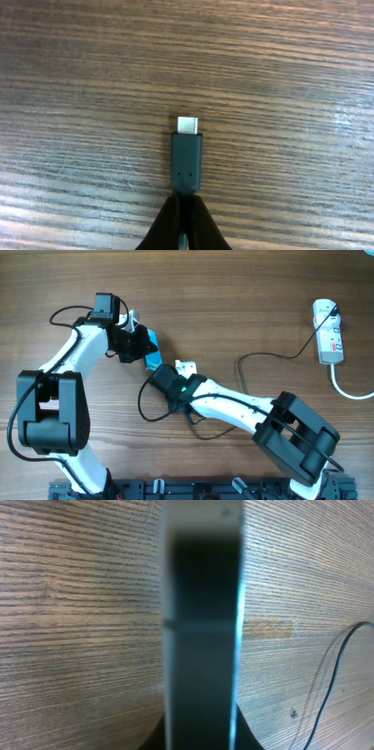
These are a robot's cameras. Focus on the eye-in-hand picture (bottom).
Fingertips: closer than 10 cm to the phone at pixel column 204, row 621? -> Yes
